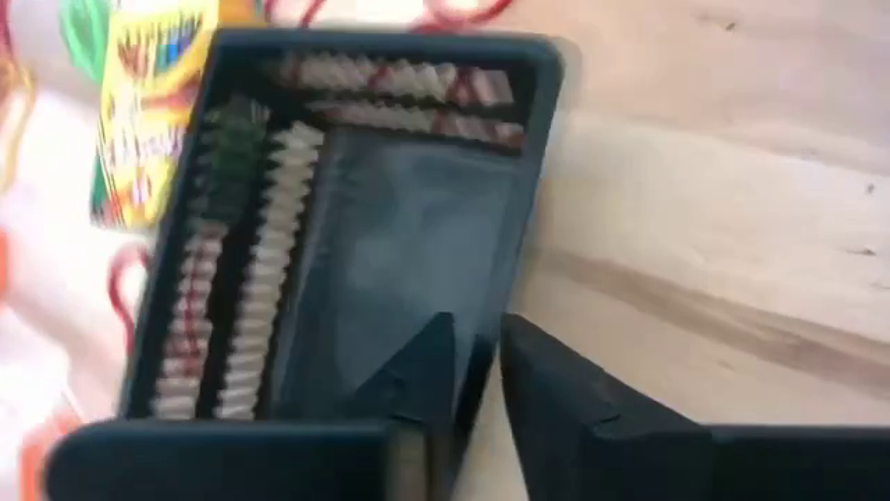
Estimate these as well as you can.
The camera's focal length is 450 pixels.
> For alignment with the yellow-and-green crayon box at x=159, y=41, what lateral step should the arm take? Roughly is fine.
left: 13 centimeters
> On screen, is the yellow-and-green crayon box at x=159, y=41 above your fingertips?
yes
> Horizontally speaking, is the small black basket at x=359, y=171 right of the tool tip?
no
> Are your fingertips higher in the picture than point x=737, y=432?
yes
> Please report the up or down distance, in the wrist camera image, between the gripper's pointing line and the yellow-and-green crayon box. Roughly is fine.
up: 7 centimeters
